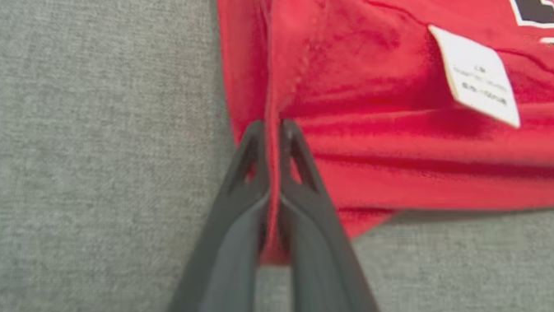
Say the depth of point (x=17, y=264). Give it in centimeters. 9.3 centimeters
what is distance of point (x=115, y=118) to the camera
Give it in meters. 0.109 meters
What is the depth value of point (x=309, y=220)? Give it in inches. 3.0 inches
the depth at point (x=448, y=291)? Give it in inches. 5.0 inches
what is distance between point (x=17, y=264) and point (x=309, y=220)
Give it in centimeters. 6.9 centimeters
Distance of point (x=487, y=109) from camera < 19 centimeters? yep
